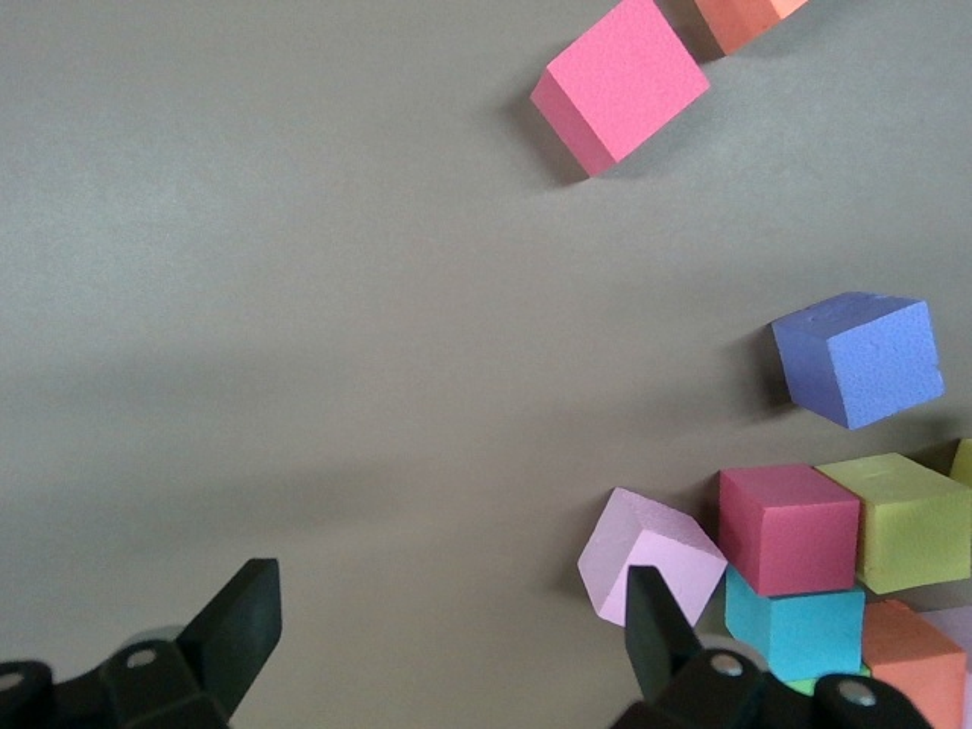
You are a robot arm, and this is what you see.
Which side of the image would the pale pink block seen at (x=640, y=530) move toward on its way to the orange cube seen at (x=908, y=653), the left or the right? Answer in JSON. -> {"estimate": "right"}
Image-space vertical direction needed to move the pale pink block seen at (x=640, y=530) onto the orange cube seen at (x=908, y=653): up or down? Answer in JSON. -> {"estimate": "down"}
